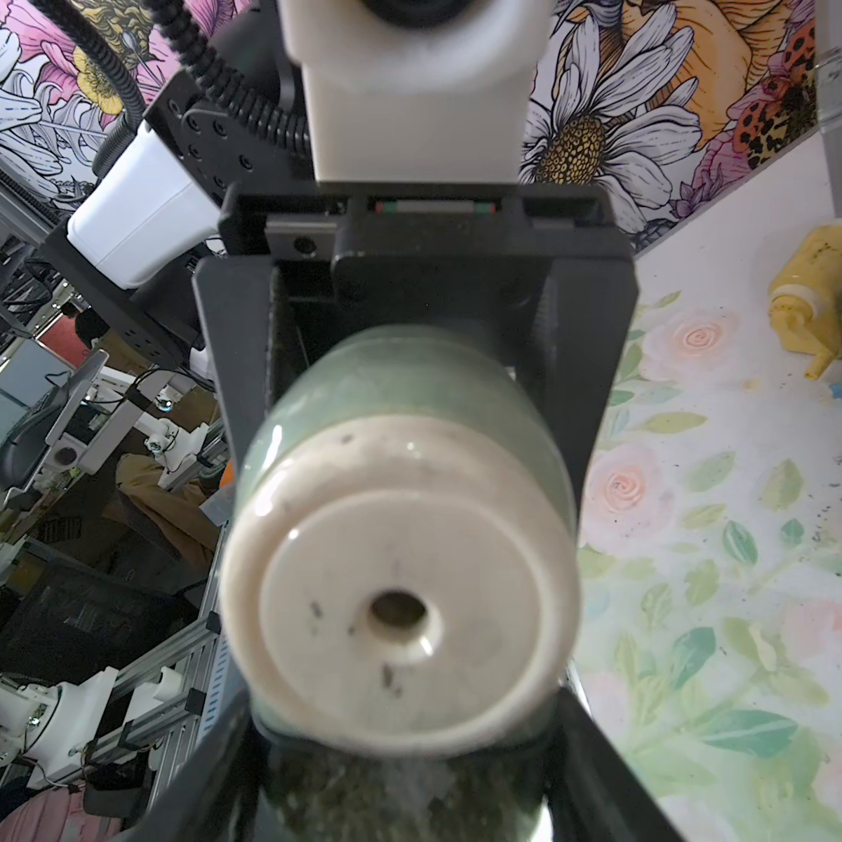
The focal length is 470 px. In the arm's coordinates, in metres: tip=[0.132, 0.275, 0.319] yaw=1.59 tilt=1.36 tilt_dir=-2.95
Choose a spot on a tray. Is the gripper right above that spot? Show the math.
Tray: pixel (396, 798)
Spot straight below the gripper: (403, 709)
Error right in the picture ≈ 0.007 m
Error up in the picture ≈ -0.016 m
Picture right, in the arm's axes = (cos(yaw), sin(yaw)) = (cos(1.59), sin(1.59)) = (-0.019, 1.000)
Picture up, in the arm's axes = (-sin(yaw), cos(yaw)) = (-1.000, -0.019)
Move = error right × picture right + error up × picture up = 0.007 × (-0.019, 1.000) + (-0.016) × (-1.000, -0.019) = (0.016, 0.007) m
New position = tip + move = (0.132, 0.275) + (0.016, 0.007) = (0.148, 0.282) m
Length of the move = √(0.016² + 0.007²) = 0.017 m
Lined up (within 0.02 m)? 0.017 < 0.02, so yes
